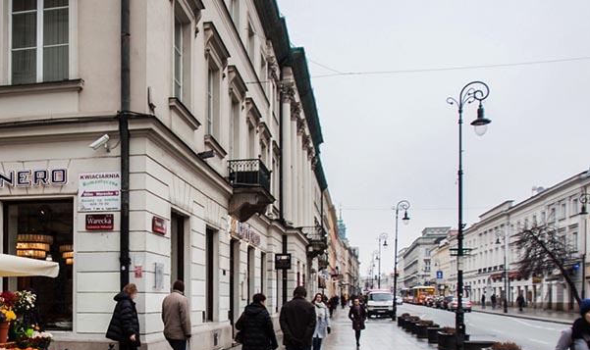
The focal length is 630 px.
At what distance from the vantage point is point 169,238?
13601 mm

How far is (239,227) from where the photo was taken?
2123cm

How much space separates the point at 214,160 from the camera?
18.0 m

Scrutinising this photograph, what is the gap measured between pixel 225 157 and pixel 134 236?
25.4 ft

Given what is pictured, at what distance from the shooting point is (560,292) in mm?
70218

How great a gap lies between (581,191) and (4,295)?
199ft

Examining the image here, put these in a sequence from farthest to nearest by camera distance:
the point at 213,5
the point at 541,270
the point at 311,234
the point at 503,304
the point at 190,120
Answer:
the point at 503,304 → the point at 541,270 → the point at 311,234 → the point at 213,5 → the point at 190,120

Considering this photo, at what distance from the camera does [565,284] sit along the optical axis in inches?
2692

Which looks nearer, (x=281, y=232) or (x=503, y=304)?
(x=281, y=232)

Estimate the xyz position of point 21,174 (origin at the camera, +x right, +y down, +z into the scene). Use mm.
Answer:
(-5618, -31, 12287)

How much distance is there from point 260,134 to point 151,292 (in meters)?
14.7

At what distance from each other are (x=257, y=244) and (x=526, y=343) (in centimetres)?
1094

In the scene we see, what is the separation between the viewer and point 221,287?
18.5 metres

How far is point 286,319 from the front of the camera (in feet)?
34.7

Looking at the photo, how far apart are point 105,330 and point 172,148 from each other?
4.17 meters

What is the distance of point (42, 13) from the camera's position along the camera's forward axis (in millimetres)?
12868

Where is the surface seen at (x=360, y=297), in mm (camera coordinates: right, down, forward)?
(2393, 4668, 24082)

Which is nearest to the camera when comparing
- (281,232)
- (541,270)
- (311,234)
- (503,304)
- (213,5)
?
(213,5)

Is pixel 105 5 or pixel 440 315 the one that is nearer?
pixel 105 5

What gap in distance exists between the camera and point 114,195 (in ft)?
39.5

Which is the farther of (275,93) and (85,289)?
(275,93)

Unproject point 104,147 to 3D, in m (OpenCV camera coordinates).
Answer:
(-3.80, -0.55, 12.15)

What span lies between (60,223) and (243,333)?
4.71m
